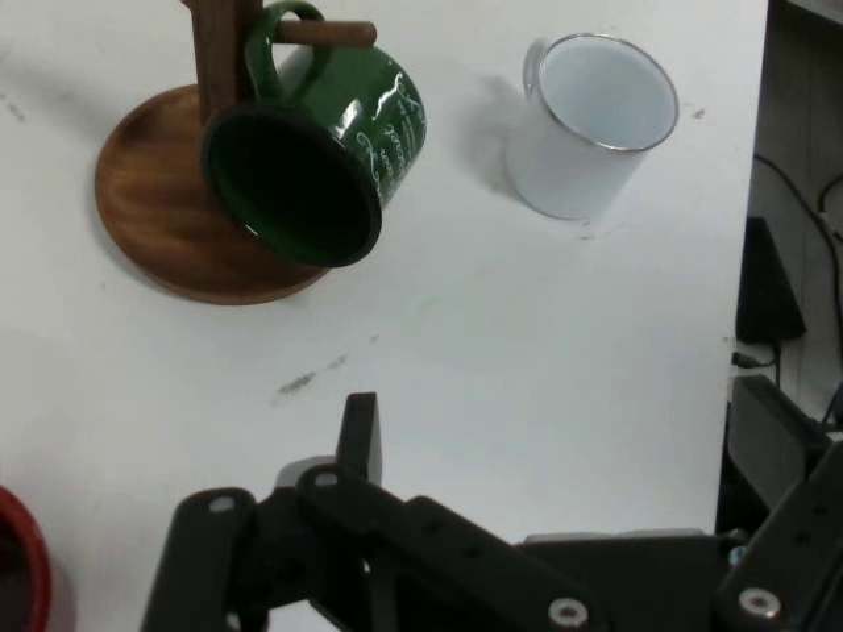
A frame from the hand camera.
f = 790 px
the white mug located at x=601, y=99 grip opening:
3 inches
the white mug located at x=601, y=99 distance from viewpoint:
19 inches
